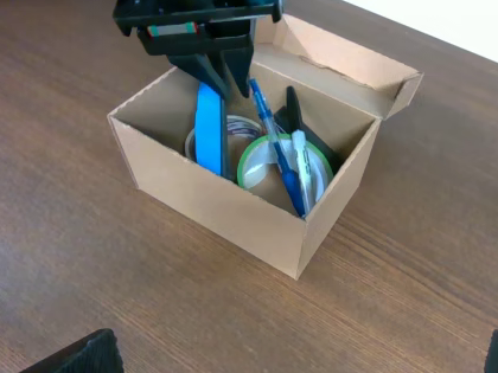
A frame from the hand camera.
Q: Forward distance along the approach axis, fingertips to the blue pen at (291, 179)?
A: About 26.3 centimeters.
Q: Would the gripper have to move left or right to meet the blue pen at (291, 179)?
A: Left.
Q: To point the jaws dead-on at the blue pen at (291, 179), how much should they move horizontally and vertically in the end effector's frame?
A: 1.7 centimeters left, then 5.3 centimeters down.
